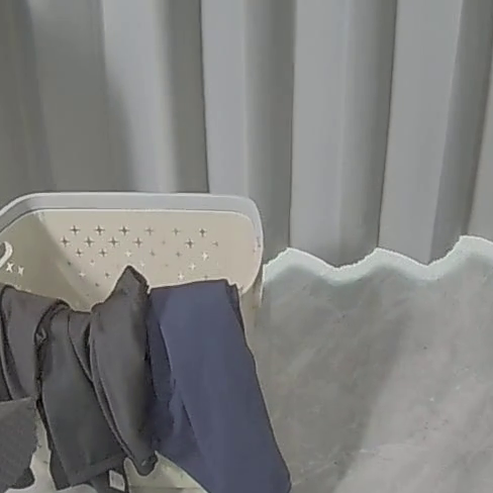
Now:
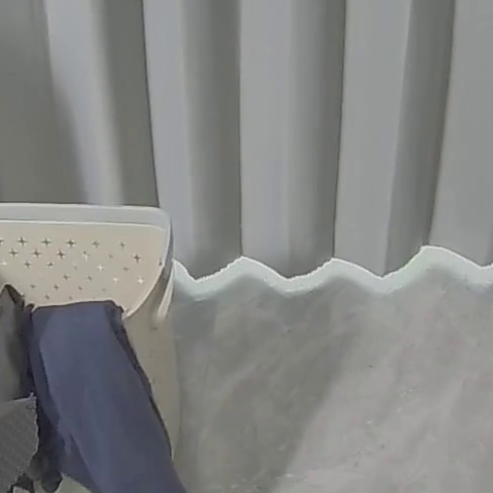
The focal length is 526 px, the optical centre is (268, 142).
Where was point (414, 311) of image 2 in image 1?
[459, 297]
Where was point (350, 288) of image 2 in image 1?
[396, 276]
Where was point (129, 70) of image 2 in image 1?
[188, 64]
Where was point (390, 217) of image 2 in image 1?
[437, 207]
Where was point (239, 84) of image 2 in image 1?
[294, 79]
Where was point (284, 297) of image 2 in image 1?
[334, 285]
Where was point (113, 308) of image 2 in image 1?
[229, 287]
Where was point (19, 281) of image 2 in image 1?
[93, 270]
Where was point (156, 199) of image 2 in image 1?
[207, 191]
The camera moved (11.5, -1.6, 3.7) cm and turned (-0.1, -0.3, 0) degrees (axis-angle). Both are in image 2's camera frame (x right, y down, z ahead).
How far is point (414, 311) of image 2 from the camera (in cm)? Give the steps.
Same point in image 1: (459, 297)
Lens distortion: too large to triangulate
Depth ≈ 101.7 cm
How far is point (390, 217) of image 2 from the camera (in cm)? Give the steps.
Same point in image 1: (437, 207)
Lens distortion: too large to triangulate
Depth ≈ 105.3 cm
